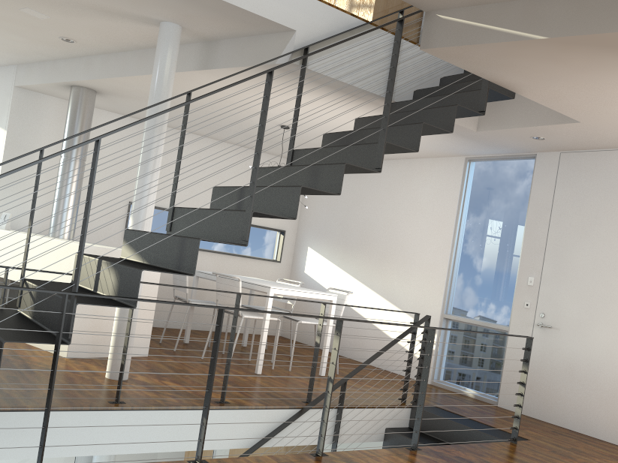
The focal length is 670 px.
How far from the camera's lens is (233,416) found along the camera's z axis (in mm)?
4149

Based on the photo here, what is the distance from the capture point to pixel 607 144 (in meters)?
5.05

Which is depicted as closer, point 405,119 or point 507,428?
point 405,119

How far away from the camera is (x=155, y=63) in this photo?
14.8ft

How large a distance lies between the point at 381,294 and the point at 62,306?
4.75 meters

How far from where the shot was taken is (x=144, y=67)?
5215mm

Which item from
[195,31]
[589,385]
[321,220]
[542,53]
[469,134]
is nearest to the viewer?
[542,53]

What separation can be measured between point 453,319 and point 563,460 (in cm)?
223

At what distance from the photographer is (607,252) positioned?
5.03 metres

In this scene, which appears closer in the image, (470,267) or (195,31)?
(195,31)

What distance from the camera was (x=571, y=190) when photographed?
5371 millimetres

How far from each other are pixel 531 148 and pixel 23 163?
4.71 meters

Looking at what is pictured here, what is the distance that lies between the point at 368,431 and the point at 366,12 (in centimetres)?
299

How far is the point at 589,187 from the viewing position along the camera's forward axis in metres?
5.24

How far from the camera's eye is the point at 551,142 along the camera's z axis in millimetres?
5257

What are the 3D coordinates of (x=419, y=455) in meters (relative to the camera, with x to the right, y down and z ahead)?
(0.62, 1.25, 3.64)

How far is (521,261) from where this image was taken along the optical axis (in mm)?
5651

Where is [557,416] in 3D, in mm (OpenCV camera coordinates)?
(1955, 1451, 5136)

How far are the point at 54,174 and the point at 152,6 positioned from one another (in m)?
3.00

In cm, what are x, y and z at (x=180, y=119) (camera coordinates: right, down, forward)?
(-129, -112, 681)

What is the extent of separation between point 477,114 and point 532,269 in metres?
2.05

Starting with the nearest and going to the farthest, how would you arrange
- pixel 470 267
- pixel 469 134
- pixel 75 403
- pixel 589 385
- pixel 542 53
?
1. pixel 542 53
2. pixel 75 403
3. pixel 589 385
4. pixel 469 134
5. pixel 470 267

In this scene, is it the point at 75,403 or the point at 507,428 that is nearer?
the point at 75,403
